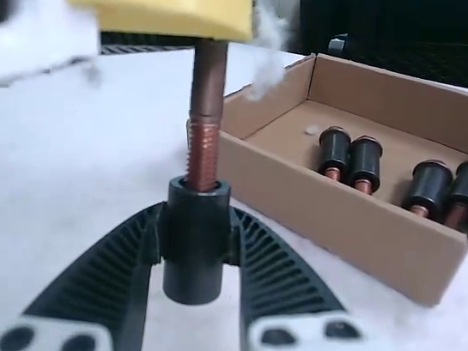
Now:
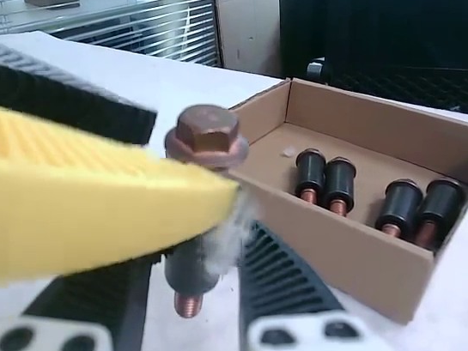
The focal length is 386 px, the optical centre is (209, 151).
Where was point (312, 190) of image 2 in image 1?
[336, 169]
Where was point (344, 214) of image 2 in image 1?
[370, 193]
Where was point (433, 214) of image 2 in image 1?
[463, 196]
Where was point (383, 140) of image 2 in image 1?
[411, 119]
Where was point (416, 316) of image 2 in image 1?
[443, 300]
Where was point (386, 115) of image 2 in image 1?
[416, 93]
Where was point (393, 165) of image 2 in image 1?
[422, 145]
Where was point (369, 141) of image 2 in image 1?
[396, 120]
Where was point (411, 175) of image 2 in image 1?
[441, 156]
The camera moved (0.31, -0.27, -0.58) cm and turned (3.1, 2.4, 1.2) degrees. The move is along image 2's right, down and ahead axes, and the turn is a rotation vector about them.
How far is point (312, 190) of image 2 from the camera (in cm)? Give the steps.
Same point in image 1: (336, 169)
Lens distortion: small
Corrected for the turn = (336, 169) rotated by (-3.1, -2.4, -1.2) degrees = (319, 187)
Disparity in x = 319 - 312 = 7 px, too small to triangulate
Depth by eye ≈ 25.7 cm
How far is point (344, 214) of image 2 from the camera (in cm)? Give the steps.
Same point in image 1: (370, 193)
Lens distortion: small
Corrected for the turn = (370, 193) rotated by (-3.1, -2.4, -1.2) degrees = (353, 210)
Disparity in x = 353 - 344 = 9 px, too small to triangulate
Depth by eye ≈ 24.0 cm
